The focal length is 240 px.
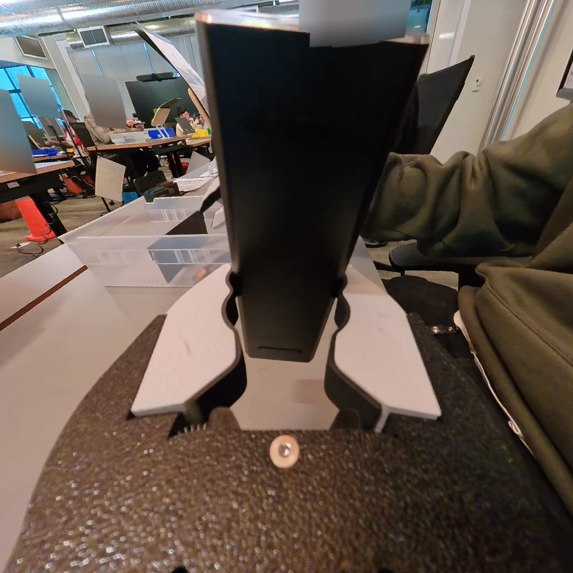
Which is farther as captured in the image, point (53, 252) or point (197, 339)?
point (53, 252)

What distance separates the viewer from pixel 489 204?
328 millimetres

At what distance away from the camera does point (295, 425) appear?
0.219 metres

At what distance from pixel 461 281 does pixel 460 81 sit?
86.8 cm

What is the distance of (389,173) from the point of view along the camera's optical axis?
0.356m

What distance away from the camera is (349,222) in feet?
0.274

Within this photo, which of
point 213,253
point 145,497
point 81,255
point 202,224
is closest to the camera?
point 145,497

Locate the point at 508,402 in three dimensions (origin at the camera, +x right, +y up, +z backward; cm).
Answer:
(21.0, -11.0, -22.7)

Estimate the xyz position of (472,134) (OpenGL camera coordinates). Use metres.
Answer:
(2.469, 2.025, -3.196)

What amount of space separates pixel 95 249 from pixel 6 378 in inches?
7.70

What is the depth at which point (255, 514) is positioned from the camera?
0.041 metres

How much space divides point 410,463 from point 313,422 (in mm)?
194

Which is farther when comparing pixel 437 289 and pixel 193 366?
pixel 437 289

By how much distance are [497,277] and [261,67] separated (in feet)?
1.104

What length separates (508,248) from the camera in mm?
347

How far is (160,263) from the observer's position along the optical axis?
1.269 feet

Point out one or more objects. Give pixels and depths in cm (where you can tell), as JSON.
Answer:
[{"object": "clear plastic bin", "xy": [124, 248]}, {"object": "light grey table", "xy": [46, 341], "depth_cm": 33.6}, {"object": "tall black hub", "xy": [310, 186], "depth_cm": 7.5}]

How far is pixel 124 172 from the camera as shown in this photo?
115.09 inches
